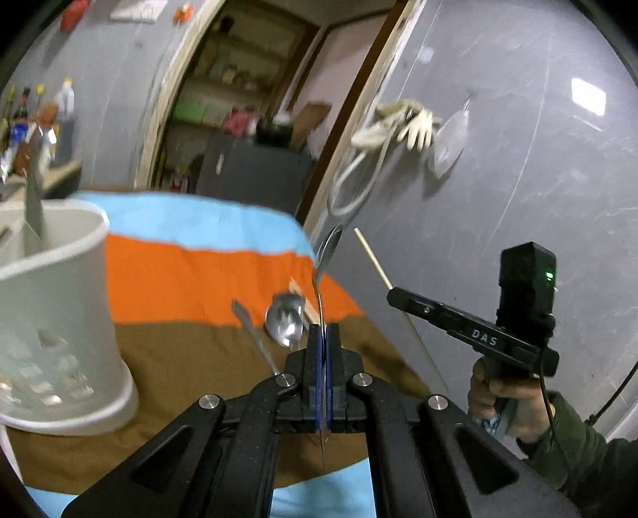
What distance is the spot at (453, 210) from the camera at? Use mm.
679

Depth estimate for the spot at (329, 118), please. Use mm.
1217

Range to the spot at (194, 324)? Use mm.
206

Out of the spot at (314, 383) and the spot at (259, 125), which one is the farther away?
spot at (259, 125)

So how far away from us is the spot at (304, 224) in this picture? Use mm.
1063

How far does the camera sit from the spot at (493, 192)? Use mm.
571

